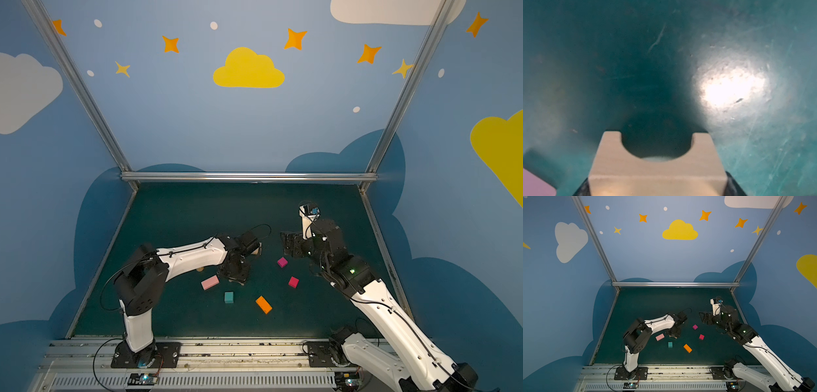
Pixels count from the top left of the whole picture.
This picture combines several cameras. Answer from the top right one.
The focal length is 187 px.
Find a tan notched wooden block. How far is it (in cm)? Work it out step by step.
Location: (657, 192)
Endpoints: (588, 178), (727, 178)
Size in the image = 727 − 588 = 139 px
True size ≈ 5.5 cm
Distance from the camera = focal length × true size / size in the image = 187 × 5.5 / 139 = 7.4 cm
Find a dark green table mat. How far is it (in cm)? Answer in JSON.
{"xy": [767, 6], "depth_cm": 8.0}
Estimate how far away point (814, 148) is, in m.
0.108
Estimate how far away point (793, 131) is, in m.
0.103
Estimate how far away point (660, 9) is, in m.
0.080
